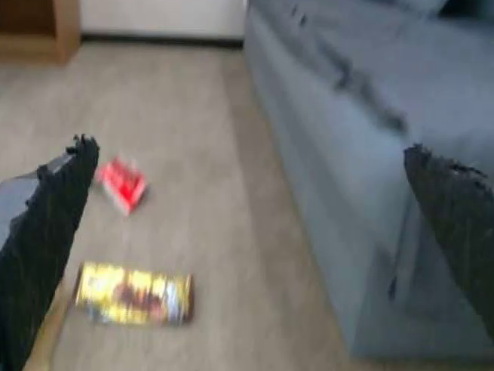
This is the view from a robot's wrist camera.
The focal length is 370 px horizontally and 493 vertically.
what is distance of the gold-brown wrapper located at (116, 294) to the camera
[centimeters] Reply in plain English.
Looking through the camera, the gold-brown wrapper located at (116, 294) is about 66.1 cm away.

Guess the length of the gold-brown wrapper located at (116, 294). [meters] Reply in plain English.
At its longest, the gold-brown wrapper located at (116, 294) measures roughly 0.211 m.

